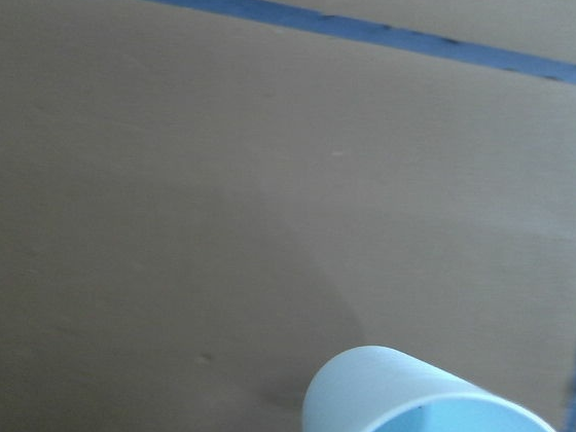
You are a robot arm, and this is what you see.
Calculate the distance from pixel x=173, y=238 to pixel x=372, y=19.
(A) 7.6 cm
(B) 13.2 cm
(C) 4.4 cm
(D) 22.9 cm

B

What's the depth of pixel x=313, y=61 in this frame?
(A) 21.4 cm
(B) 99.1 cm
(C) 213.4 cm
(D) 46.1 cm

A

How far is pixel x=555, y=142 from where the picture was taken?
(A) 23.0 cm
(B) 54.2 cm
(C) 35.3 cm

A

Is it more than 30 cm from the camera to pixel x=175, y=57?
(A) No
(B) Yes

A

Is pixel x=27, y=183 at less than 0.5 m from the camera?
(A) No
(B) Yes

B

